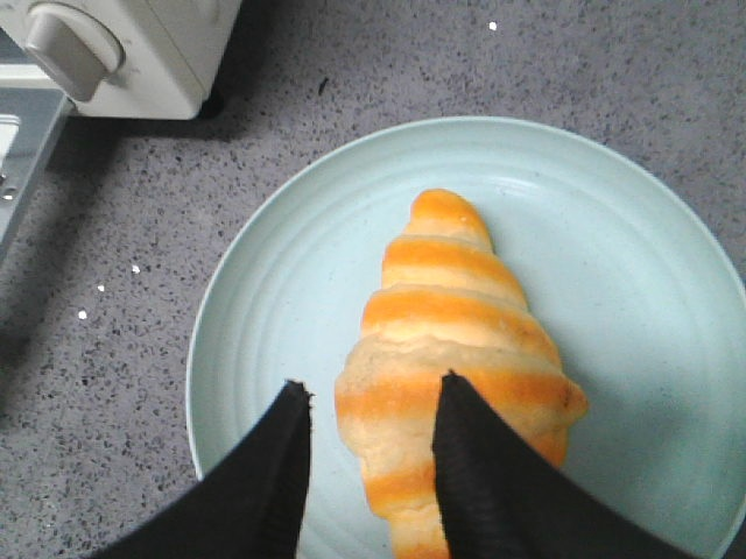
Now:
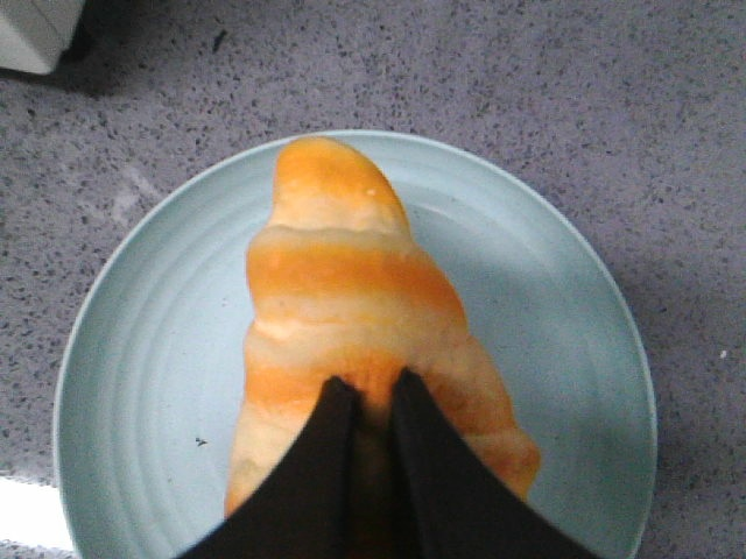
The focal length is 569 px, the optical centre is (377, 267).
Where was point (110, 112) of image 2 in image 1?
[239, 150]
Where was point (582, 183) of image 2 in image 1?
[665, 149]
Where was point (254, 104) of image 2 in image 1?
[354, 128]
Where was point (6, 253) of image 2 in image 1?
[159, 265]
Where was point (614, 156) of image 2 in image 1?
[694, 122]
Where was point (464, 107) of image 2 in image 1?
[540, 102]
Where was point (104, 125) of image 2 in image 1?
[234, 160]
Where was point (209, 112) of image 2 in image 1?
[317, 139]
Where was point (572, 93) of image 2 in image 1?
[643, 77]
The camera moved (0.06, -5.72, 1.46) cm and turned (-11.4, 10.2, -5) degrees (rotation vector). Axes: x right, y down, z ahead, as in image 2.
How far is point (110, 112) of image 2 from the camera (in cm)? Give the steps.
Same point in image 1: (239, 150)
Lens distortion: small
Without the rotation = (239, 150) rotated by (11.4, -10.2, 5) degrees = (129, -5)
Shift in y = -5 - 112 = -117 px
Pixels from centre = -5 - 267 = -272 px
Depth = (focal length * move down - pixels from centre * move ahead) / shift = (569 * (-5.72) - (-272) * 1.46) / (-117) = (-3254.68 - (-397.12)) / (-117) = -2857.56 / (-117) = 24.4 cm
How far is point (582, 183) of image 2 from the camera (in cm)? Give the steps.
Same point in image 1: (665, 149)
Lens distortion: small
Without the rotation = (665, 149) rotated by (11.4, -10.2, 5) degrees = (573, 59)
Shift in y = 59 - 183 = -124 px
Pixels from centre = 59 - 267 = -208 px
Depth = (focal length * move down - pixels from centre * move ahead) / shift = (569 * (-5.72) - (-208) * 1.46) / (-124) = (-3254.68 - (-303.68)) / (-124) = -2951 / (-124) = 23.8 cm
